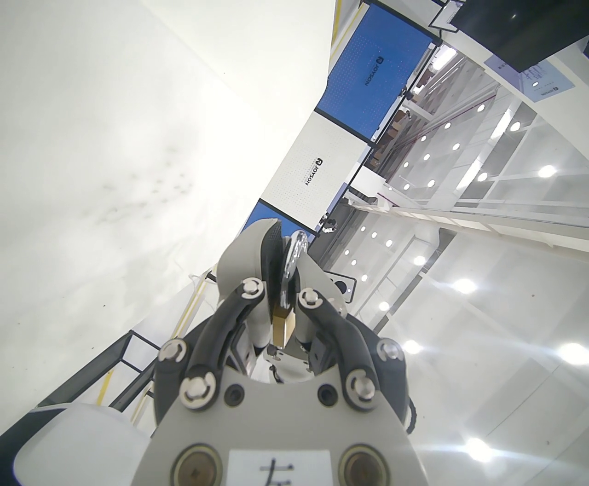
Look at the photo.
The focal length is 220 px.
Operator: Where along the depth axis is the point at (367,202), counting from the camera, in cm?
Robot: 708.7 centimeters
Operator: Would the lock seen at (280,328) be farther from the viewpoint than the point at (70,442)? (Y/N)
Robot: N
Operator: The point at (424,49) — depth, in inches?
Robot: 88.2 inches
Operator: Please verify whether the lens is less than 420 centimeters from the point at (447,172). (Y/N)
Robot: N
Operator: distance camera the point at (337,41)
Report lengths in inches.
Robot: 91.2 inches
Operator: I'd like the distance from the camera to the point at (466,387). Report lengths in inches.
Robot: 141.5 inches
